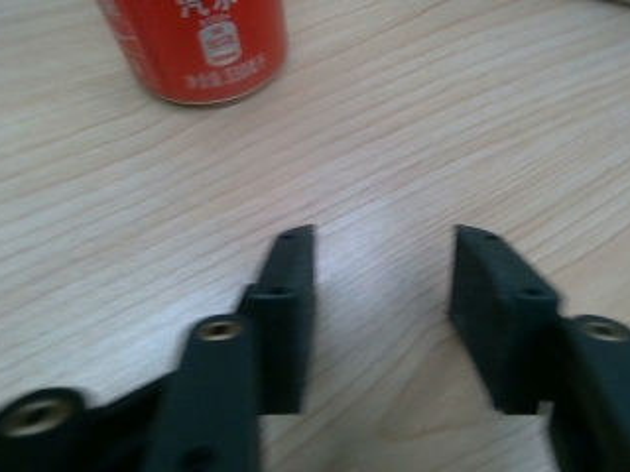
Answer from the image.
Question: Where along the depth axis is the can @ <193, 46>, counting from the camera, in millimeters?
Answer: Looks like 127 mm.

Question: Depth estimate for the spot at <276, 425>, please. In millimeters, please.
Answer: Maybe 99 mm.

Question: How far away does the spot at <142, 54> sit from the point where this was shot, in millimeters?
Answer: Its depth is about 133 mm.

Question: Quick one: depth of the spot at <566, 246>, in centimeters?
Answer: It's about 11.7 cm away.

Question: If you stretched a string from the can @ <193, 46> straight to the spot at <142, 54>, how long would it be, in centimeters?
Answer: It's about 1.8 cm.

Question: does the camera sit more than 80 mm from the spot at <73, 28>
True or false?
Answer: true

